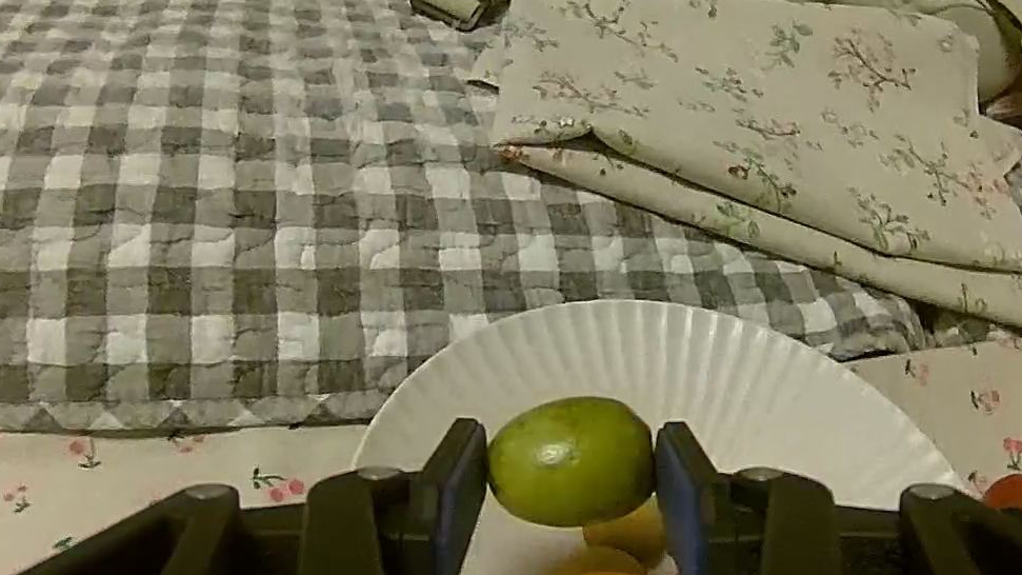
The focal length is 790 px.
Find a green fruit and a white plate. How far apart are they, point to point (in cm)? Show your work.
Green fruit: pixel (573, 460), depth ~ 14.1 cm
White plate: pixel (760, 399), depth ~ 28.5 cm
Gap in the image plane ~ 7.2 cm
Depth gap = 28.5 - 14.1 = 14.4 cm
Distance = sqrt(gap in the image plane**2 + depth gap**2) = sqrt(7.2**2 + 14.4**2) = 16.1 cm
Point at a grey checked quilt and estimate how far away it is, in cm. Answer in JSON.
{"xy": [64, 166], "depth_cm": 25.0}
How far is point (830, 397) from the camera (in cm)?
28.3
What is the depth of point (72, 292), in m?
0.231
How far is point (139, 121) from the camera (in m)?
0.278
